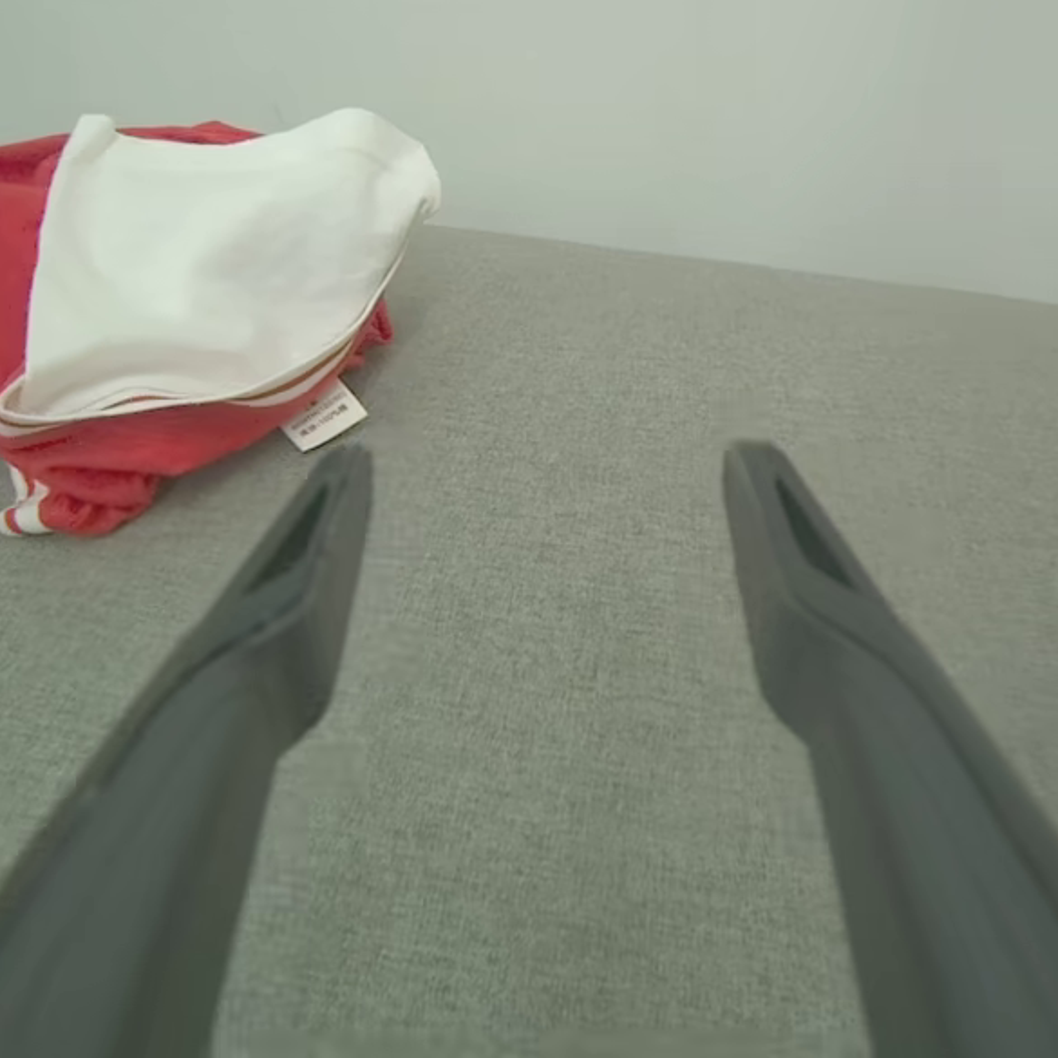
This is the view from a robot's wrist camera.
the white cloth est. width: 114 millimeters
distance from camera to the white cloth: 287 millimeters
distance from the white cloth at (221, 246) to the white care label at (333, 413): 67 millimeters
